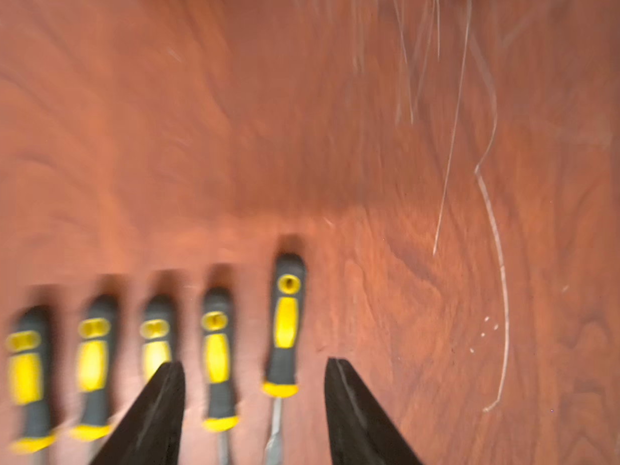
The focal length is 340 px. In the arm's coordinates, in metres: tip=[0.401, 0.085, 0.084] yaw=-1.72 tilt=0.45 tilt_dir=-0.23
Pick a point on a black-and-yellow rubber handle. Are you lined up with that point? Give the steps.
Black-and-yellow rubber handle: pixel (288, 290)
Spot straight below the gripper: (257, 300)
Gap right in the picture ≈ 0.014 m
Gap up in the picture ≈ 0.008 m
Picture right, in the arm's axes = (cos(yaw), sin(yaw)) = (cos(-1.72), sin(-1.72)) = (-0.149, -0.989)
Picture up, in the arm's axes = (-sin(yaw), cos(yaw)) = (0.989, -0.149)
Move = gap right × picture right + gap up × picture up = 0.014 × (-0.149, -0.989) + 0.008 × (0.989, -0.149) = (0.006, -0.015) m
New position = tip + move = (0.401, 0.085) + (0.006, -0.015) = (0.407, 0.070) m
Distance to move = √(0.006² + (-0.015)²) = 0.016 m
Lined up (within 0.02 m)? 0.016 < 0.02, so yes
